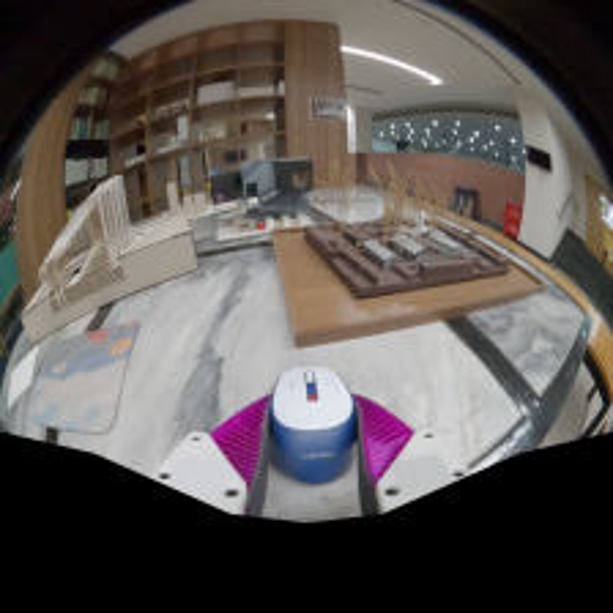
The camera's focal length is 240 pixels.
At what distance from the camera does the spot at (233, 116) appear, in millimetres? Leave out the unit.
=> 2354
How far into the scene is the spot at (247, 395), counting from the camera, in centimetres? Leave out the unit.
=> 21.2
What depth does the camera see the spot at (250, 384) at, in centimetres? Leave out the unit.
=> 22.3
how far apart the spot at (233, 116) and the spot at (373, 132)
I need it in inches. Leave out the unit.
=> 215.5
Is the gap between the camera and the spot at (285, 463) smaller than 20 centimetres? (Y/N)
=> Y.
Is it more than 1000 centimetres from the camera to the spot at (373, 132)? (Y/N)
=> N.
